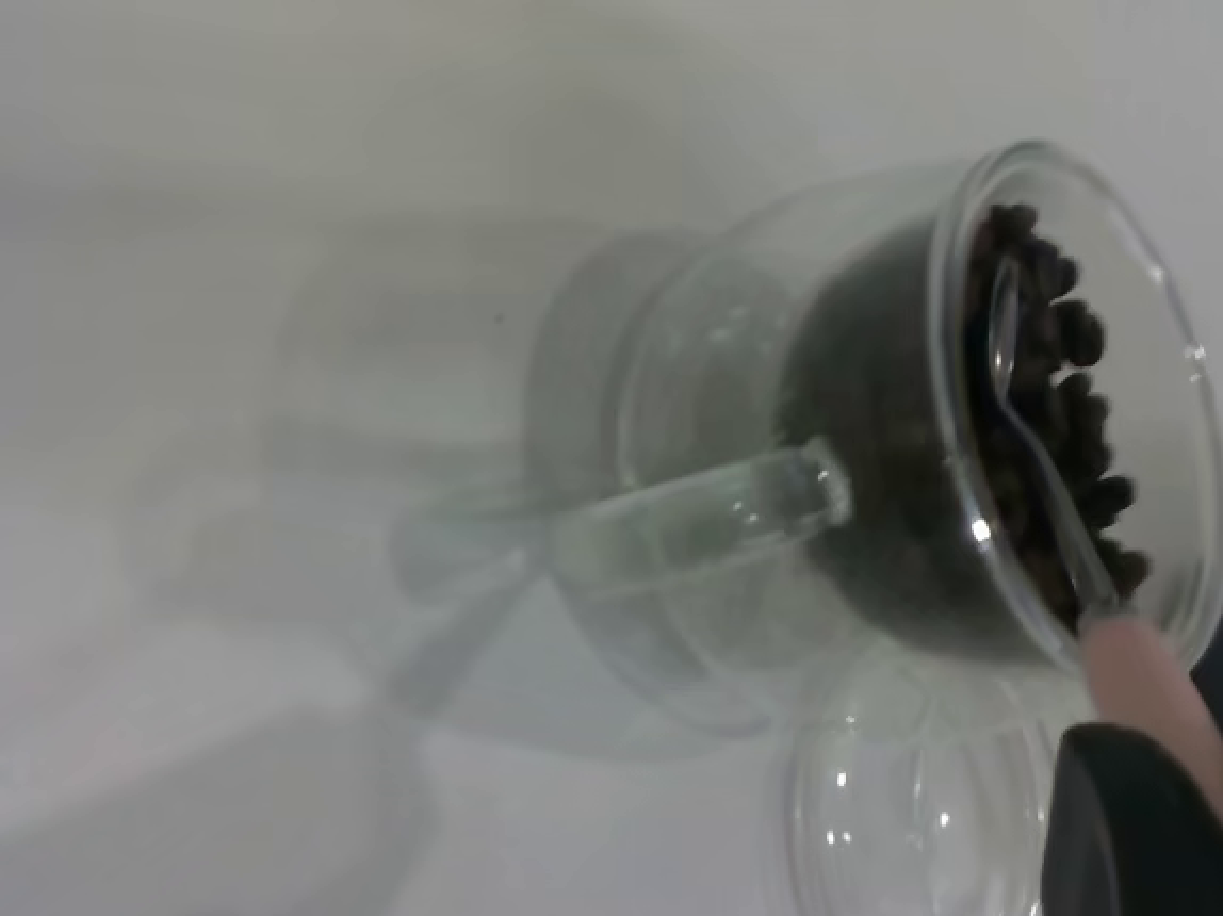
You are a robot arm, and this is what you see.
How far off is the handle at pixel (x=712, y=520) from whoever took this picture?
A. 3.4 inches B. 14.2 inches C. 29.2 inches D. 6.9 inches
D.
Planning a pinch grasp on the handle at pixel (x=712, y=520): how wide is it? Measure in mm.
13 millimeters
